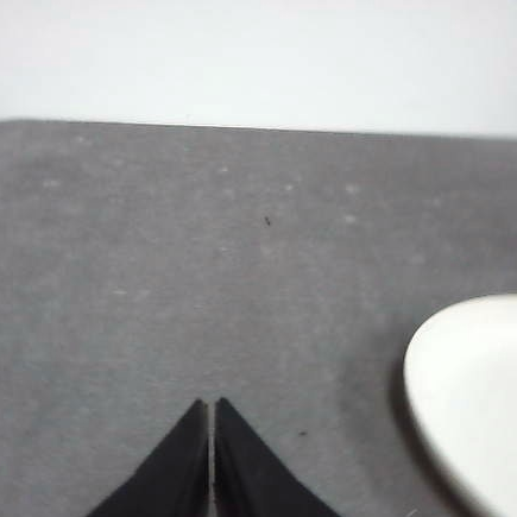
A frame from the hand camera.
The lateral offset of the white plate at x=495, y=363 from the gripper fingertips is 6.5 in right.
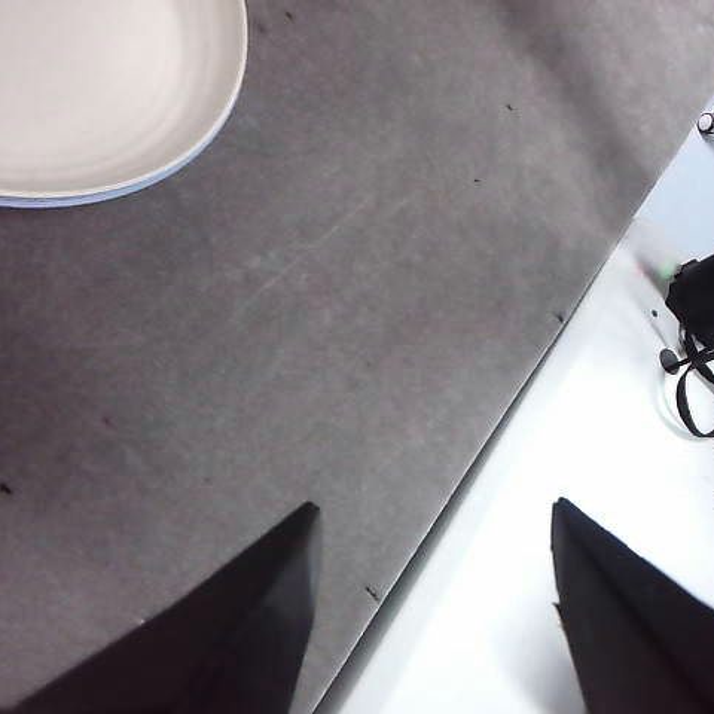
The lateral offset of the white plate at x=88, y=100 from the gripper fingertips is 6.4 in left.
